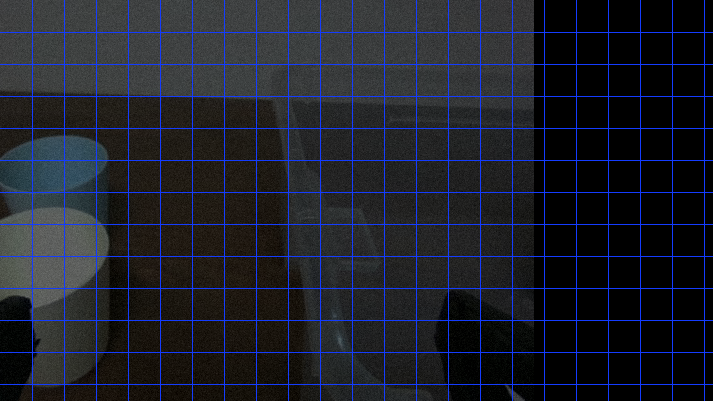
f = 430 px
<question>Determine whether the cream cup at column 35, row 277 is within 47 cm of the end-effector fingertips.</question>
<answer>yes</answer>
